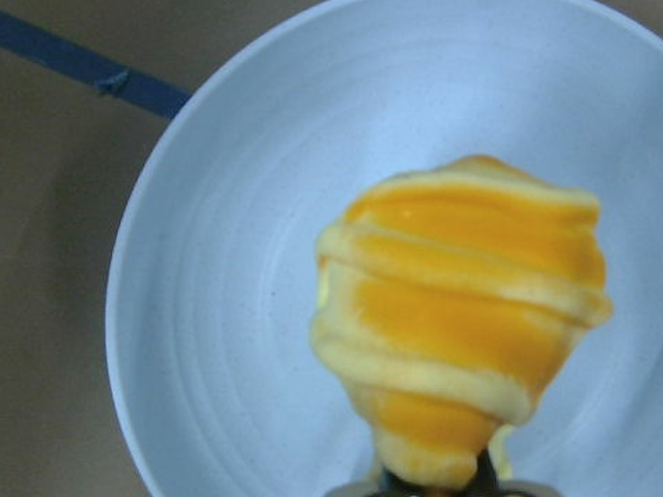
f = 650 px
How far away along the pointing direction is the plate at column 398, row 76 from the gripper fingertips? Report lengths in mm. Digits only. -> 50
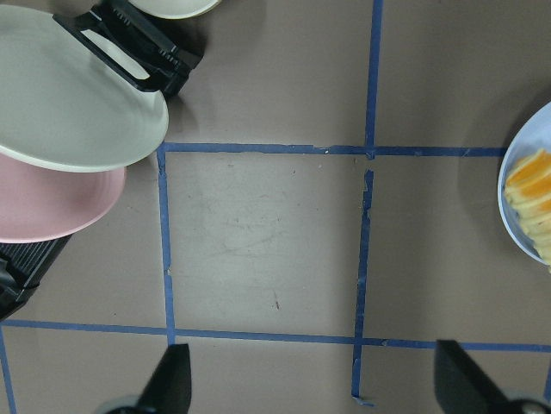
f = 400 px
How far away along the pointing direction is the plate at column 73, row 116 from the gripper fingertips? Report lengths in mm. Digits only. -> 224
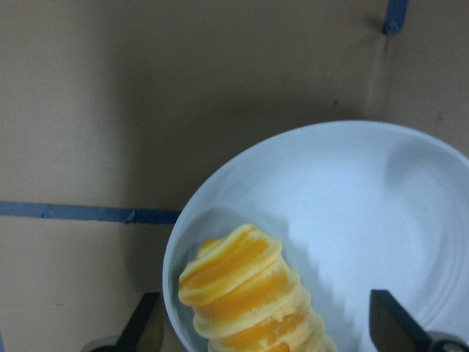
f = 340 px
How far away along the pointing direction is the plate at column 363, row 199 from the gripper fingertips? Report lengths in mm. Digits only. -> 50
